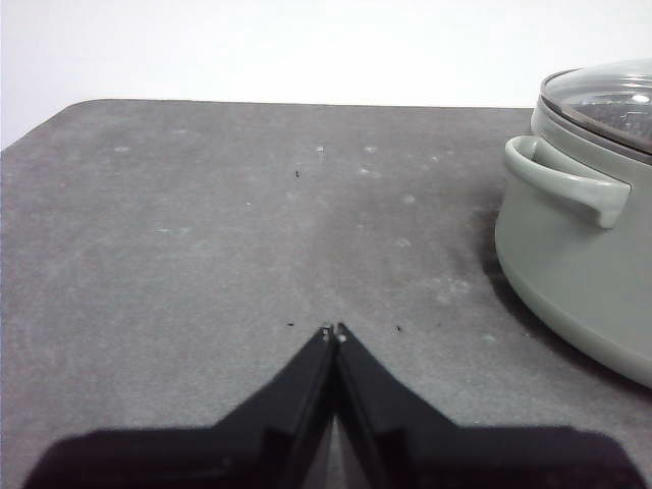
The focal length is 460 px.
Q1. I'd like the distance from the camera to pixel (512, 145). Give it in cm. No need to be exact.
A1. About 26 centimetres.

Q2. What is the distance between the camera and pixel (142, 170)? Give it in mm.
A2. About 506 millimetres.

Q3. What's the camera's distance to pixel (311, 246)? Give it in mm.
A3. About 393 millimetres.

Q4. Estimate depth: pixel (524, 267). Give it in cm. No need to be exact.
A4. About 30 centimetres.

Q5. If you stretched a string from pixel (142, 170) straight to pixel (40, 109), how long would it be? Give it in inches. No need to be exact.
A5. About 14 inches.

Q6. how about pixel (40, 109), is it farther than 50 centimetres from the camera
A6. Yes.

